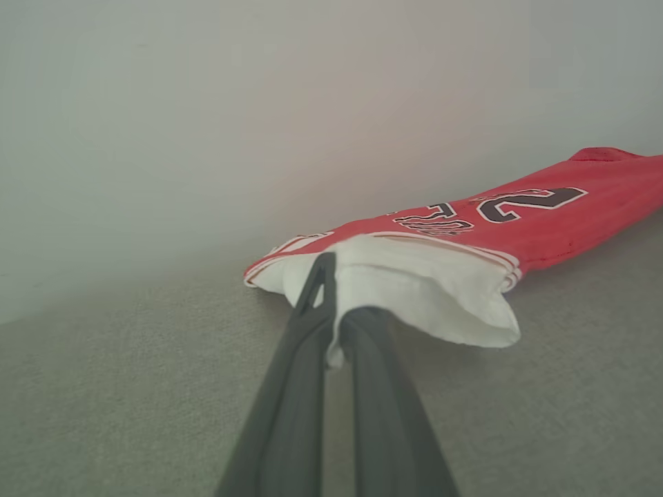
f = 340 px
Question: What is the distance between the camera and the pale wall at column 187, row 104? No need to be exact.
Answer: It's roughly 15 in from the lens.

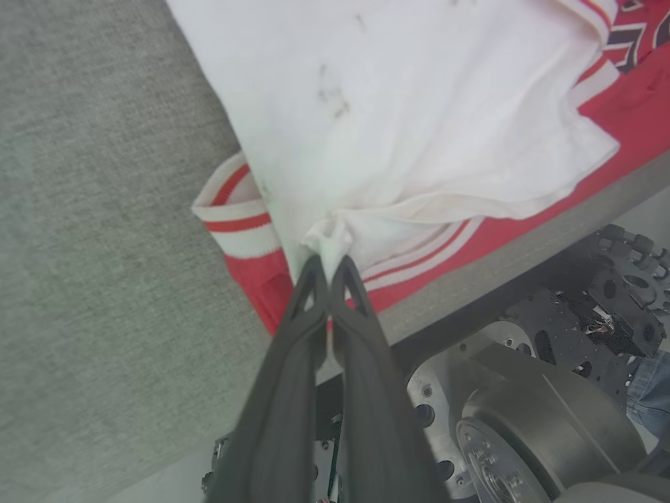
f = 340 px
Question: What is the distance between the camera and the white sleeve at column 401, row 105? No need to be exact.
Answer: It's roughly 4 in from the lens.

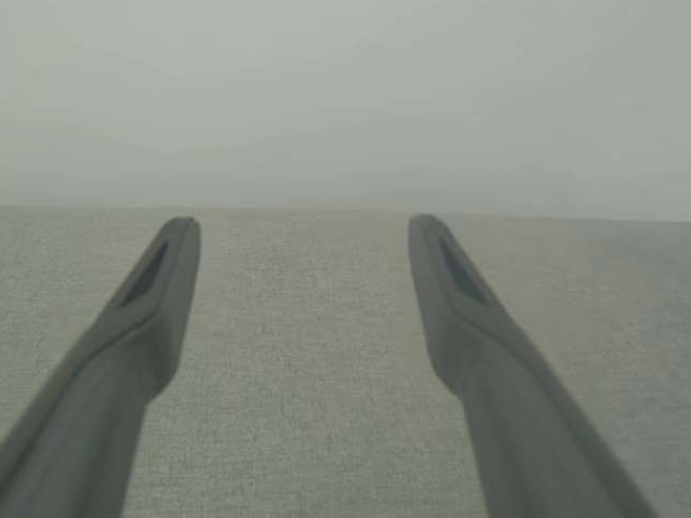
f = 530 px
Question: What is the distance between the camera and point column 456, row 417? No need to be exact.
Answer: It's roughly 11 in from the lens.

